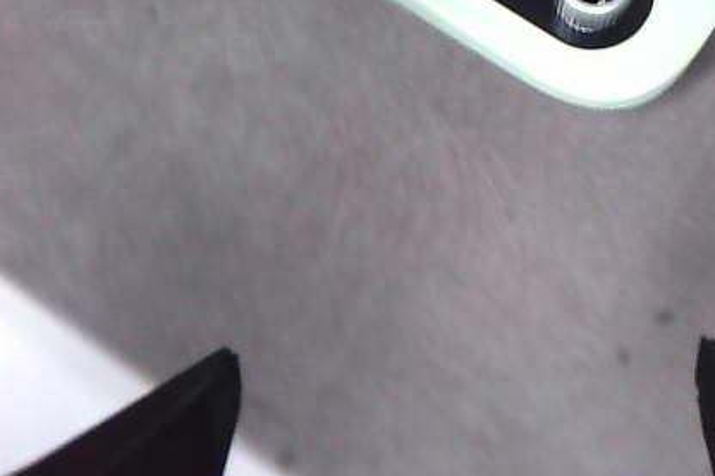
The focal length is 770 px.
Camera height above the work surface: 14.3 inches
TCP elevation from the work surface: 9.4 inches
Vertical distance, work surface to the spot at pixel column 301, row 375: 0.0 inches
